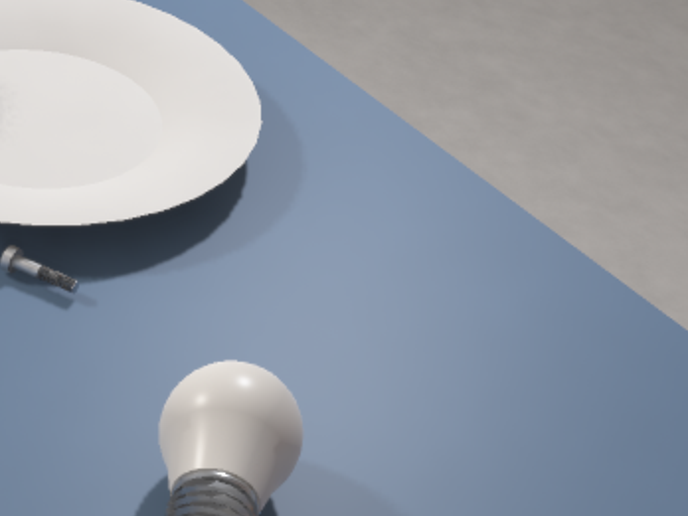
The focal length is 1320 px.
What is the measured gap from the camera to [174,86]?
1.864ft

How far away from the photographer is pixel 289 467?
15.12 inches

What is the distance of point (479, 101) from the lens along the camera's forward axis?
2348 mm

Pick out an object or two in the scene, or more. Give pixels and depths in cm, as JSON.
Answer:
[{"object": "plate", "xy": [28, 103], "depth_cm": 54.5}, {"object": "bolt", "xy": [36, 269], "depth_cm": 45.8}, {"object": "bulb", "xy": [222, 473], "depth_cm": 36.2}]

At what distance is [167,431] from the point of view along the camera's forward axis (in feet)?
1.247

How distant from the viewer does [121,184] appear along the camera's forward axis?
1.654 ft

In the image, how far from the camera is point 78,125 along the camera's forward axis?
1.768ft

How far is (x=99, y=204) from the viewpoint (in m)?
0.484

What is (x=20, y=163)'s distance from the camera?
1.677 feet
